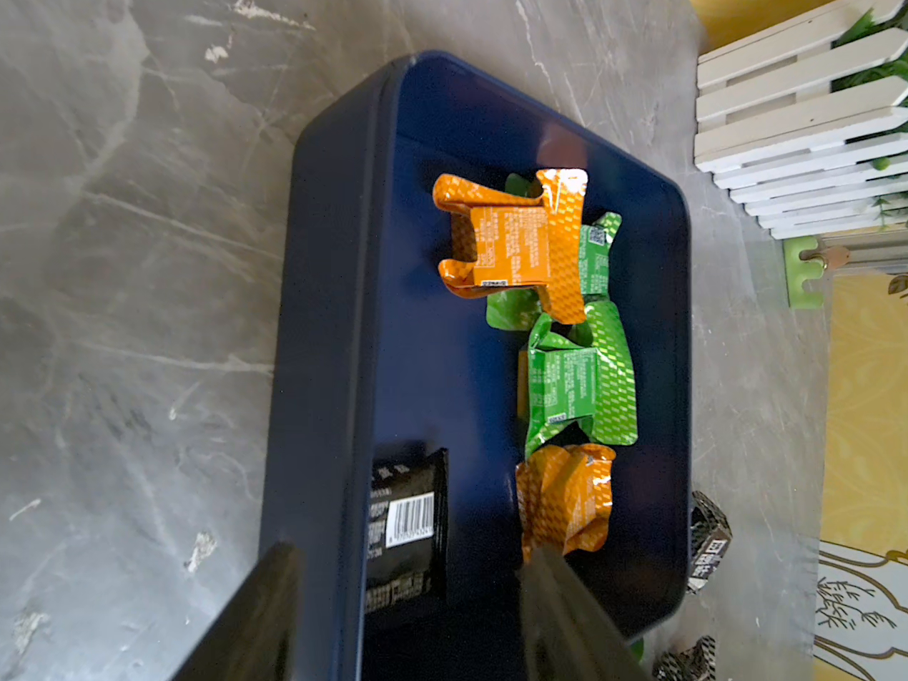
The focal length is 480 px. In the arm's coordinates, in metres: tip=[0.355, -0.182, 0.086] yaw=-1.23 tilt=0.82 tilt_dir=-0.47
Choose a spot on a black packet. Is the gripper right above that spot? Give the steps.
Black packet: pixel (408, 529)
Spot straight below the gripper: (307, 510)
Offset right in the picture ≈ 0.052 m
Offset up in the picture ≈ -0.023 m
Picture right, in the arm's axes = (cos(yaw), sin(yaw)) = (cos(-1.23), sin(-1.23)) = (0.334, -0.942)
Picture up, in the arm's axes = (-sin(yaw), cos(yaw)) = (0.942, 0.334)
Move = offset right · picture right + offset up · picture up = 0.052 · (0.334, -0.942) + (-0.023) · (0.942, 0.334) = (-0.004, -0.057) m
New position = tip + move = (0.355, -0.182) + (-0.004, -0.057) = (0.351, -0.239) m
Distance to move = √((-0.004)² + (-0.057)²) = 0.057 m
Lined up (within 0.02 m)? 0.057 ≥ 0.02, so no
